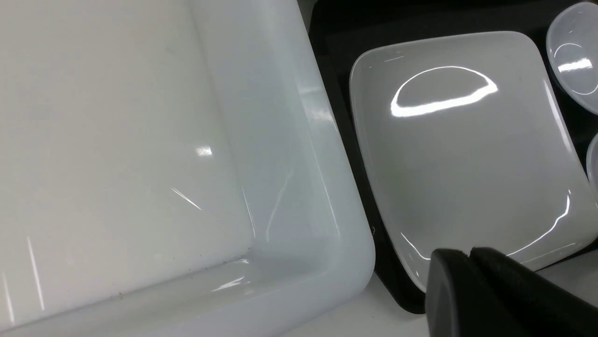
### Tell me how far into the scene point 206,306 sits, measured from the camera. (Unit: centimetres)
about 20.1 centimetres

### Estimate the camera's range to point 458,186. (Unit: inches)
about 16.5 inches

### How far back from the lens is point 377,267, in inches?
about 14.6 inches

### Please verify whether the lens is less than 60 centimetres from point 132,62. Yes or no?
yes

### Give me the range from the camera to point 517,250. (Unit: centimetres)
about 42.0 centimetres

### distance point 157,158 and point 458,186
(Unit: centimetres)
about 28.4 centimetres

